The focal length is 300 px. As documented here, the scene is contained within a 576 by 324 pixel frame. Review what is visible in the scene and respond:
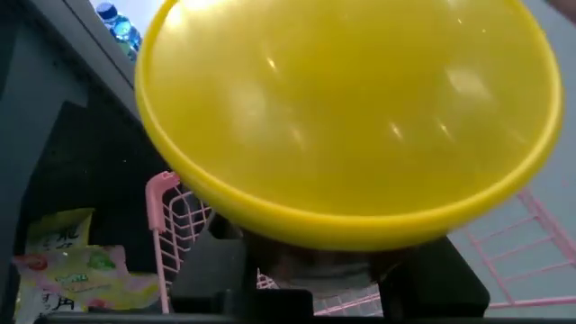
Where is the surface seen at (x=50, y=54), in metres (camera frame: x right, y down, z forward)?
(-0.249, -0.113, 0.327)

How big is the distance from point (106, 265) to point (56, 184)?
251 mm

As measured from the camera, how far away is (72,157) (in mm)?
514

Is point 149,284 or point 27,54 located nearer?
point 27,54

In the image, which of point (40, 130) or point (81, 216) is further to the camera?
point (81, 216)

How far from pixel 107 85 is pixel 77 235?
376mm

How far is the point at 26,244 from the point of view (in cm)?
61.5

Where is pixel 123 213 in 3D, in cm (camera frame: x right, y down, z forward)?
(-33.5, 11.3, 63.4)

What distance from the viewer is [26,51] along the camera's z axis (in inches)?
11.91

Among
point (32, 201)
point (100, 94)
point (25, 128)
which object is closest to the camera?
point (25, 128)

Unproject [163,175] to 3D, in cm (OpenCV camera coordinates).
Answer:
(-17.8, 2.4, 44.7)

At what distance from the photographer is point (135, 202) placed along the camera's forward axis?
639mm

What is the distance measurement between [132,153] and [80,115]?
0.119 meters

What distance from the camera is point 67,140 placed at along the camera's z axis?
0.475 m

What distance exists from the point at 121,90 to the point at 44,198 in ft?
1.066

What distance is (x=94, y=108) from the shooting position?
1.397 ft

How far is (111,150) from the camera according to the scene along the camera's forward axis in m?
0.519

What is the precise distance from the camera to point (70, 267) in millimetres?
426

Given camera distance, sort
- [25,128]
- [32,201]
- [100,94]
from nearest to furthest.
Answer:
1. [25,128]
2. [100,94]
3. [32,201]

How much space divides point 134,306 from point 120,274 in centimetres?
13.2

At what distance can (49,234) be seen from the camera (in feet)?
2.026

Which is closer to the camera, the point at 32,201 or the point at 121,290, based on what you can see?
the point at 121,290

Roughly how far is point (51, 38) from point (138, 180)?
327mm
